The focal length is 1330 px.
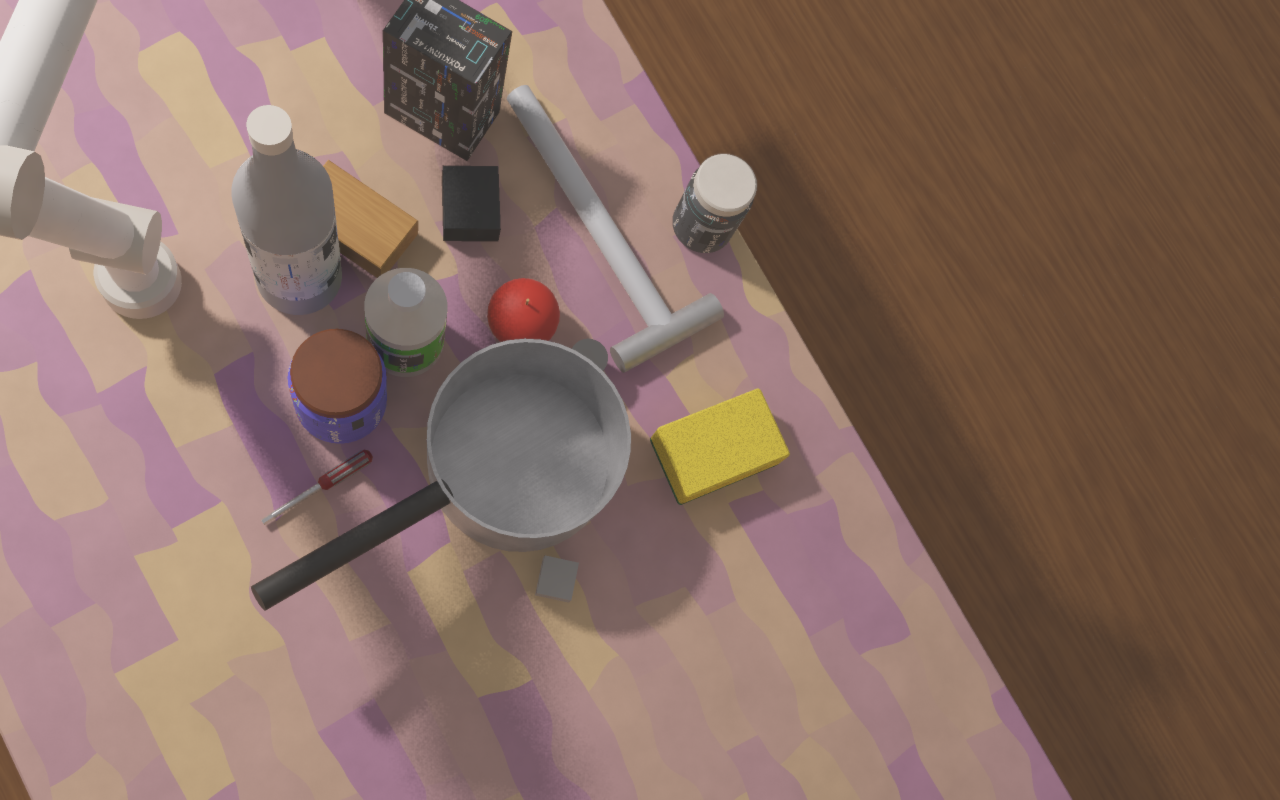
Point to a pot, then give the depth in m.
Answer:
(500, 459), 1.191 m

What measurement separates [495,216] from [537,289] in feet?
0.29

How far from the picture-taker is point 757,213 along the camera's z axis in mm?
2068

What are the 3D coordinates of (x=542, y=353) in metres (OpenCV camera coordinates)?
(-0.084, -0.040, 1.154)

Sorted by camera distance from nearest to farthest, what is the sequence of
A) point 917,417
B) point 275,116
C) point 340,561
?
point 275,116 → point 340,561 → point 917,417

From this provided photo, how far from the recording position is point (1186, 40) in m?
2.30

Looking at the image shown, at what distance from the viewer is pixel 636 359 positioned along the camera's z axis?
1218 mm

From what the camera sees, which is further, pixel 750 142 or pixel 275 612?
pixel 750 142

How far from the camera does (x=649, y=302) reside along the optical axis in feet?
4.04

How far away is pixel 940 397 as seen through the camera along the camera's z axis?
80.43 inches

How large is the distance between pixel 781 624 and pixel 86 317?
67.0 cm

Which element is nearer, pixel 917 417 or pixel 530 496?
pixel 530 496

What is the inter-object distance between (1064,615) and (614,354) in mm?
1069

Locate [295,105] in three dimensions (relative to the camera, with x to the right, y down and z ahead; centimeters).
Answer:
(-32.2, -27.5, 124.7)

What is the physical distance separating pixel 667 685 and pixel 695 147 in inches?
43.93

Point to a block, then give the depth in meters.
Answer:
(557, 579), 1.159 meters

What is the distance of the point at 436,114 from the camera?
47.49 inches

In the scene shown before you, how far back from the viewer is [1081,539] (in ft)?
6.64

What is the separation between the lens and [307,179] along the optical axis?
996 millimetres
